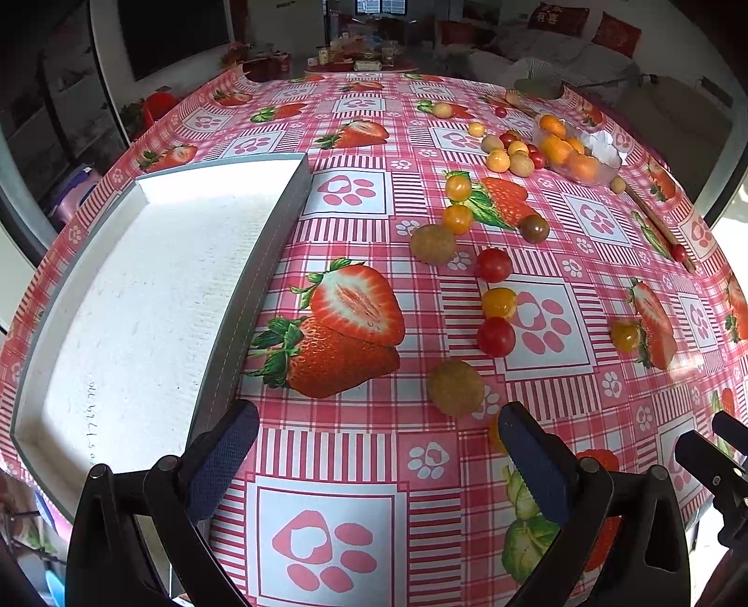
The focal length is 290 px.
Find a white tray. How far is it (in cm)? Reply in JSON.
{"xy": [139, 349], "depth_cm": 14.0}
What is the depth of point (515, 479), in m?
0.12
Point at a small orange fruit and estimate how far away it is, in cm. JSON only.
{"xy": [497, 161], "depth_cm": 23.1}
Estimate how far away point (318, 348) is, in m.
0.15
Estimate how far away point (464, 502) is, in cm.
11.1
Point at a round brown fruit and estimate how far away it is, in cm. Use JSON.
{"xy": [432, 243], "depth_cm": 16.3}
